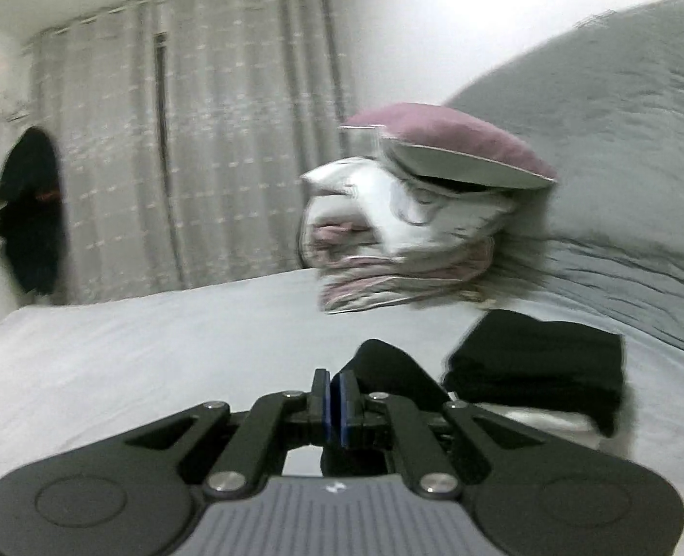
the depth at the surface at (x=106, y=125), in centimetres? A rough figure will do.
About 189 centimetres
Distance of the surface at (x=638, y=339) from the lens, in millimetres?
About 422 millimetres
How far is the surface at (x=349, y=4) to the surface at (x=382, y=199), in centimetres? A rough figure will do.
About 216 centimetres
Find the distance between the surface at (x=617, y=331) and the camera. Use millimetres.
About 466 millimetres
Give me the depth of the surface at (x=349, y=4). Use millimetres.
About 2048 millimetres
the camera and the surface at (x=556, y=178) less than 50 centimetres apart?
Nope
